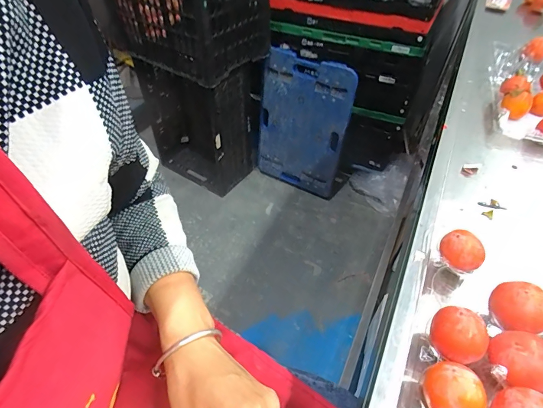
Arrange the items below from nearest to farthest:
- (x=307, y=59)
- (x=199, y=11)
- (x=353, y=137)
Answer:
(x=199, y=11)
(x=307, y=59)
(x=353, y=137)

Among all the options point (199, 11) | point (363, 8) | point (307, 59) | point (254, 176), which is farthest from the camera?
point (254, 176)

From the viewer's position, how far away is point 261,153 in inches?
61.65

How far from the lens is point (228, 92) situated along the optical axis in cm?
126.3

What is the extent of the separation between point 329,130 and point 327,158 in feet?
0.41

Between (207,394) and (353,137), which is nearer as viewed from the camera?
(207,394)

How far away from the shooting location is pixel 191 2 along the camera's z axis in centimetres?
90.7

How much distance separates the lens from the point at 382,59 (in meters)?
1.15

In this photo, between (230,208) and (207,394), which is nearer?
(207,394)

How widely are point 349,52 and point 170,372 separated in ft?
3.84

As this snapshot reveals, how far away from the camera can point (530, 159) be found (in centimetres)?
48.7

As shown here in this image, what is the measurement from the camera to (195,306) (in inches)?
12.47

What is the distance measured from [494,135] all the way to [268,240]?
99.1 centimetres

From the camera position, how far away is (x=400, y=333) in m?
0.29

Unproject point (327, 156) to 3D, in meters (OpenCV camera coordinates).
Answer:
(0.226, -0.192, 1.371)

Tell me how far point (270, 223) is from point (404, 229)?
55.8 centimetres

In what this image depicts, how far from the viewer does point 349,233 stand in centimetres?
141.9

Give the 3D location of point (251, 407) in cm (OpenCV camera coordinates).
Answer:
(-1.4, 14.3, 23.8)

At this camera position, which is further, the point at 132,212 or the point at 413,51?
the point at 413,51

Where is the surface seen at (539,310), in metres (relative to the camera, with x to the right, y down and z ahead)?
(0.215, 0.085, 0.272)

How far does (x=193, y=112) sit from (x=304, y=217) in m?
0.73

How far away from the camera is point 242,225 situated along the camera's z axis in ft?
4.69

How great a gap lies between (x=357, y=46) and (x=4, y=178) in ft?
3.94
